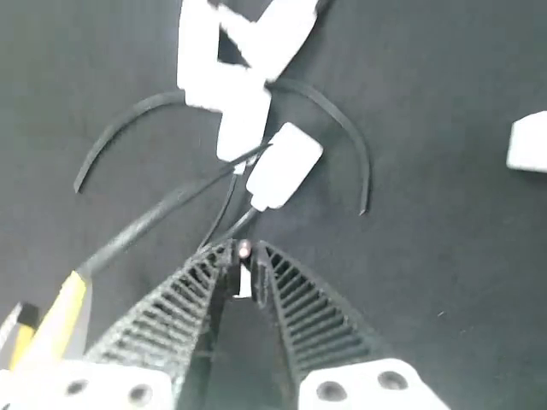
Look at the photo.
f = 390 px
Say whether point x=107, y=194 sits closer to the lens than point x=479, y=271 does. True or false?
False.
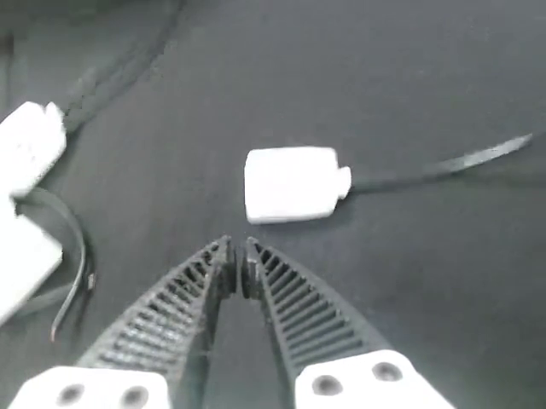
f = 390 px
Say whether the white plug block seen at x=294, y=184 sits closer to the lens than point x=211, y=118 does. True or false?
True.
